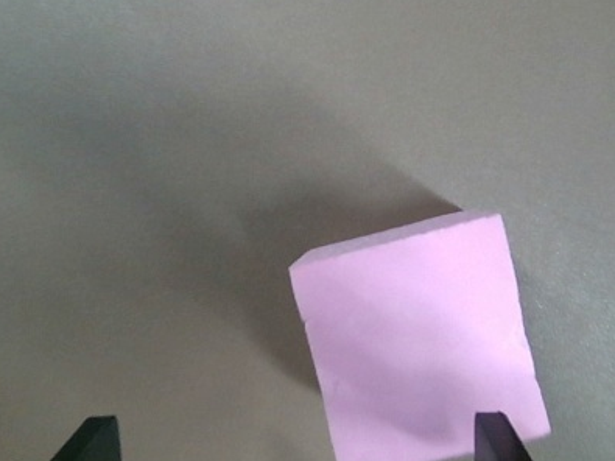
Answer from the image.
Query: camera to the cube @ (x=418, y=346) longer than camera to the surface at (x=139, y=397)? True or false?
Result: false
Query: checking depth order, the surface at (x=456, y=377) or the surface at (x=145, y=151) nearer the camera?
Result: the surface at (x=456, y=377)
Query: Give me the depth of the surface at (x=475, y=27).
Result: 0.21 m
Query: What's the range from the camera to the surface at (x=346, y=421)?
Result: 0.17 m
Query: In this picture, how far from the camera is the surface at (x=192, y=120)?
Result: 0.23 m
Query: The surface at (x=139, y=397) from the cube @ (x=418, y=346), distance?
Result: 0.12 m
Query: Estimate the true distance between the surface at (x=346, y=421) and the surface at (x=456, y=377).
Result: 0.03 m
Query: Depth to the surface at (x=181, y=226), please.
Result: 0.23 m
